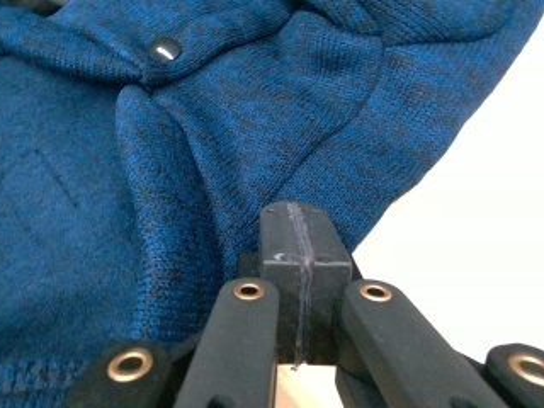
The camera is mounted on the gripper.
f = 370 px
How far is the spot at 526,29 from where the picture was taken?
Roughly 14.2 centimeters.
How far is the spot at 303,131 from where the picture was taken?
Roughly 12.5 centimeters.
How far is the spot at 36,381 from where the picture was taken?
Roughly 8.5 centimeters.
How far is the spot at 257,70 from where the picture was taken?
Roughly 15.2 centimeters.
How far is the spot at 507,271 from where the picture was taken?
Roughly 11.8 centimeters.
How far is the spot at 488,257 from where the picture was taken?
Roughly 12.1 centimeters.
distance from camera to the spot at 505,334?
I'd estimate 11.0 centimeters.
